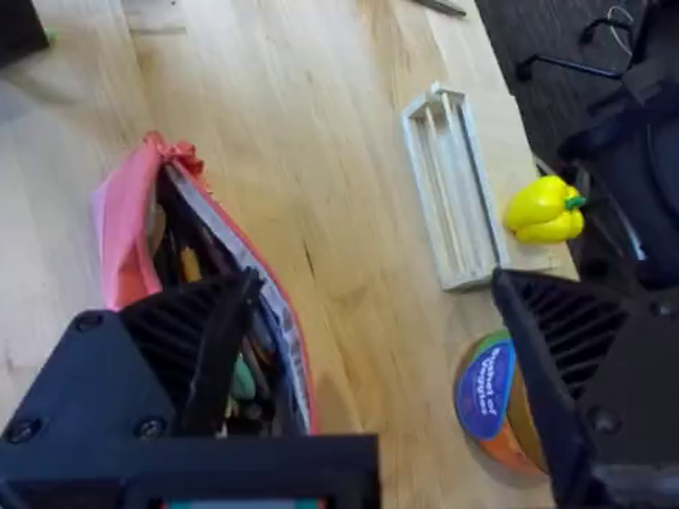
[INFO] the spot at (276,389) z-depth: 354 millimeters.
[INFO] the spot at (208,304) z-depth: 166 millimeters.
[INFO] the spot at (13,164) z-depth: 360 millimeters.
